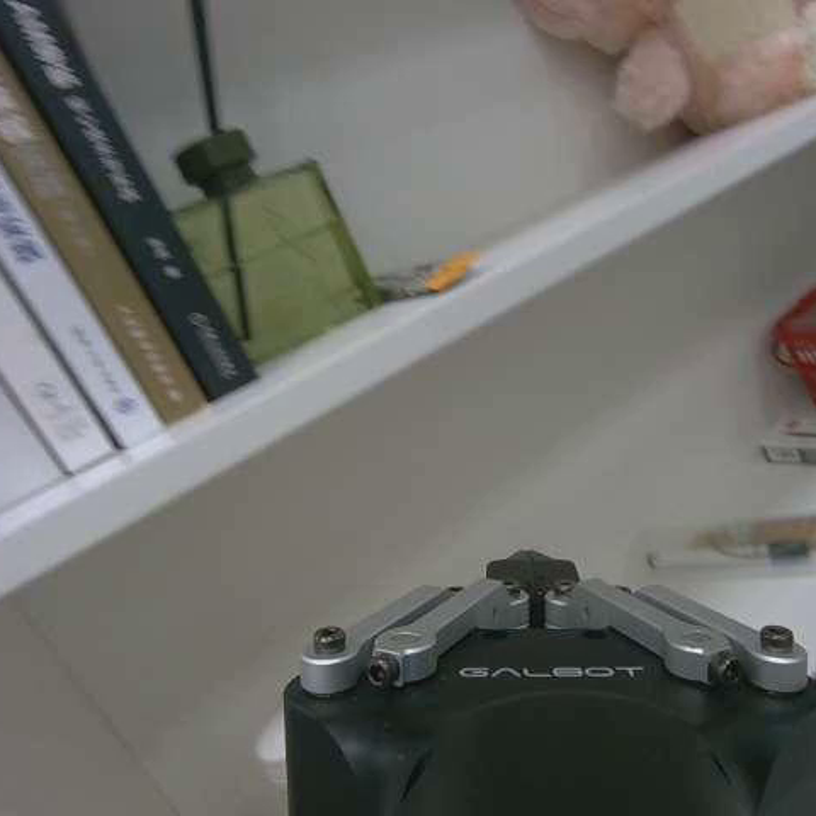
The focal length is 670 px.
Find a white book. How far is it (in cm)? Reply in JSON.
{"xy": [0, 213], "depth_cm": 26.9}
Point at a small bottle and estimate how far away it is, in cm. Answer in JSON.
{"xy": [272, 245], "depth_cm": 38.4}
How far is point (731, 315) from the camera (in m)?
0.726
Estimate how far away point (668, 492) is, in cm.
68.3
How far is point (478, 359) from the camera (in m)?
0.577
